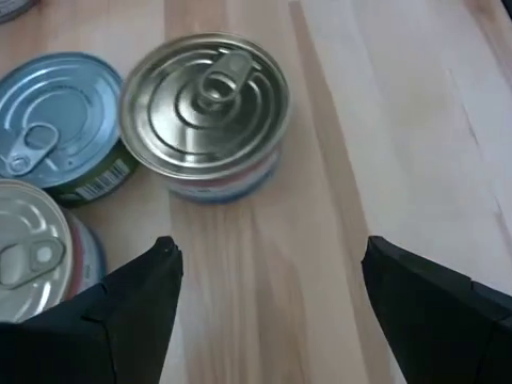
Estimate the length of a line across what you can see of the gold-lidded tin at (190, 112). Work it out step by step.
Physical size ≈ 8.3 cm
Edge pixels: (122, 99), (284, 132)
Size in pixels = √((284 - 122)² + (132 - 99)²) = 165 px
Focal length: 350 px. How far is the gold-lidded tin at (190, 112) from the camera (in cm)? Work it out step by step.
Depth = focal length · physical size / size in pixels = 350 · 8.3 / 165 = 17.6 cm
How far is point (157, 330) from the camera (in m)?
0.083
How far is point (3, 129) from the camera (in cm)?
18.6
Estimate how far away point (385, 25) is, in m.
0.234
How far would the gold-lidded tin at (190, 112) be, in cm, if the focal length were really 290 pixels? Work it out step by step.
Depth = focal length · physical size / size in pixels = 290 · 8.3 / 165 = 14.6 cm
